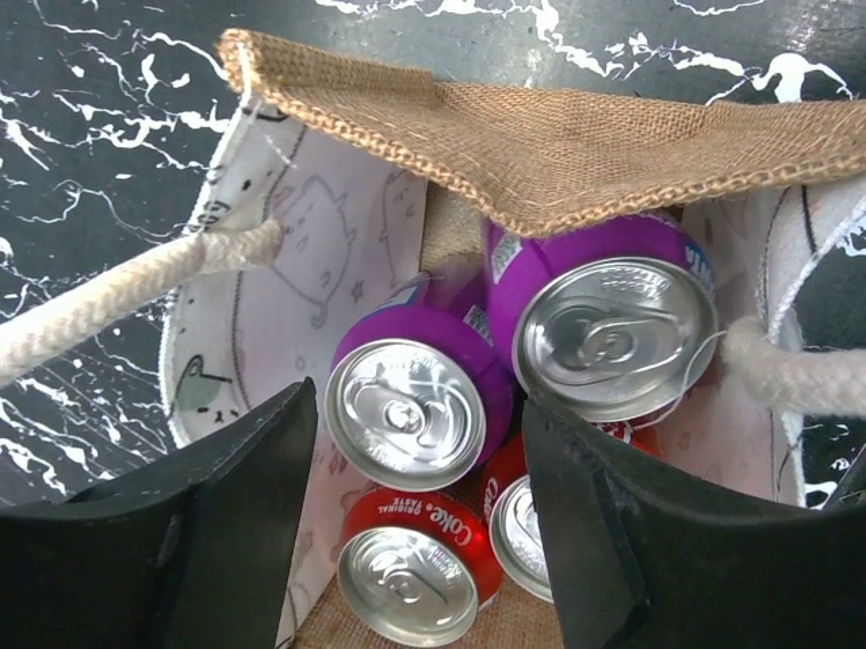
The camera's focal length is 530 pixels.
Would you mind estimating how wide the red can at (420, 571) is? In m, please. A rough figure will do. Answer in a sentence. The red can at (420, 571) measures 0.06 meters across.
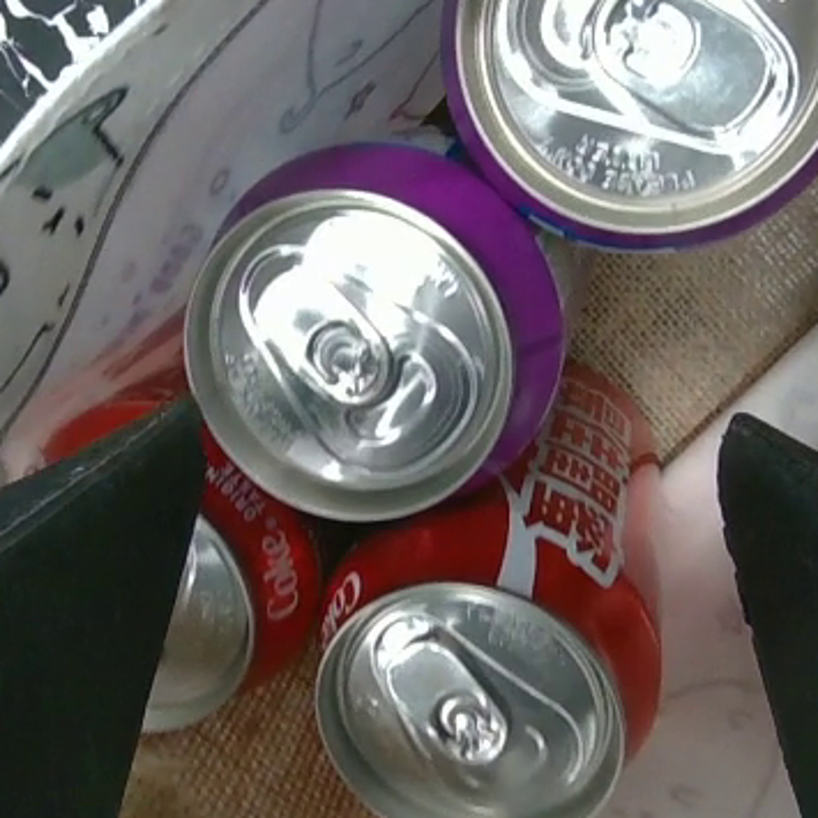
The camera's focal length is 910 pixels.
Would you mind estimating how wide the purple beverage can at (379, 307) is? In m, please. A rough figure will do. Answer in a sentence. The purple beverage can at (379, 307) measures 0.06 meters across.
